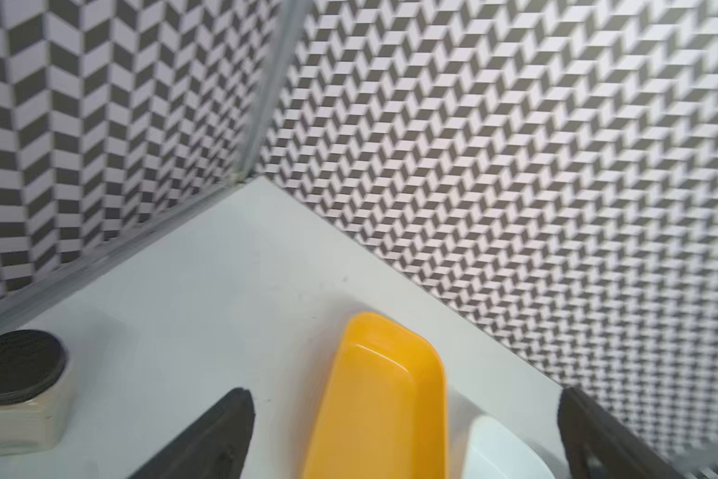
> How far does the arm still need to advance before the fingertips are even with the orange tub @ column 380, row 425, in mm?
roughly 202 mm
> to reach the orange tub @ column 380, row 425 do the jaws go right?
no
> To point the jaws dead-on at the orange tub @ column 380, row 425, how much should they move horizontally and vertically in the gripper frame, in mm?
left by 22 mm and down by 322 mm
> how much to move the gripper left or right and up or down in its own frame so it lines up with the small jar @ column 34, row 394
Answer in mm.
left by 276 mm and down by 124 mm
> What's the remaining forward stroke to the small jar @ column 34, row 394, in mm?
roughly 102 mm
